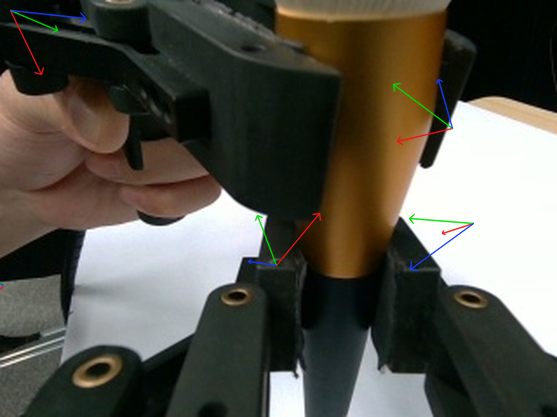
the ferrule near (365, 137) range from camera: 0.053 metres
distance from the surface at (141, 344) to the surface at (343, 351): 0.204 metres
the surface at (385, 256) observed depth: 0.078 metres
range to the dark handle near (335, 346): 0.089 metres
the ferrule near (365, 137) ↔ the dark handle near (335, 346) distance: 0.056 metres
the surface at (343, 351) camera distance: 0.090 metres
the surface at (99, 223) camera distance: 0.181 metres
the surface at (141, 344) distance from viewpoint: 0.255 metres
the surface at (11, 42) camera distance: 0.068 metres
